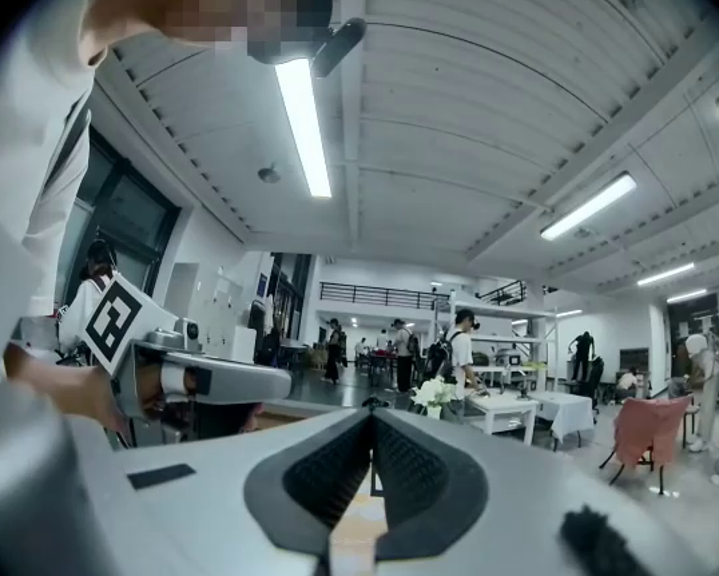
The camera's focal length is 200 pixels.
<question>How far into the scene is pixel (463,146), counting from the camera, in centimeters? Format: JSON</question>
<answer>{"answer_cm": 148.5}</answer>
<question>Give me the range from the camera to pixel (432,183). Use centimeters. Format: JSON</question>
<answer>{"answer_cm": 200.3}</answer>
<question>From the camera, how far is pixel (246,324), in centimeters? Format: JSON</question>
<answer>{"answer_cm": 297.6}</answer>
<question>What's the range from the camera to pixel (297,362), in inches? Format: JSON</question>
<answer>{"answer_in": 173.7}</answer>
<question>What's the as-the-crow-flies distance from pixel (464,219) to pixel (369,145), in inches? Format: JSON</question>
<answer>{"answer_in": 62.3}</answer>
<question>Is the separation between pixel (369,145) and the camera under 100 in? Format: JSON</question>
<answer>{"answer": true}</answer>
